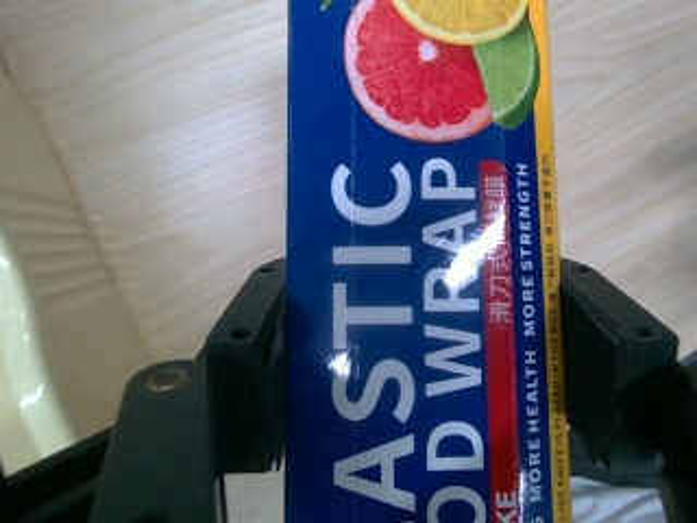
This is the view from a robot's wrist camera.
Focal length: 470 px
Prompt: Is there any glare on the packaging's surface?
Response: Yes, some shiny bright spots

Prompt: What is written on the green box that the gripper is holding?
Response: The box is blue; it reads partly "WRAP"

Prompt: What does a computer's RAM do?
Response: Temporarily stores data in use

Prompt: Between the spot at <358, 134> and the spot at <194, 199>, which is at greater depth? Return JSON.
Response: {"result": "spot at <194, 199>"}

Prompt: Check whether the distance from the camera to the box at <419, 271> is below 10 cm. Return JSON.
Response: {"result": true}

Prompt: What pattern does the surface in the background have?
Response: Pale wood grain

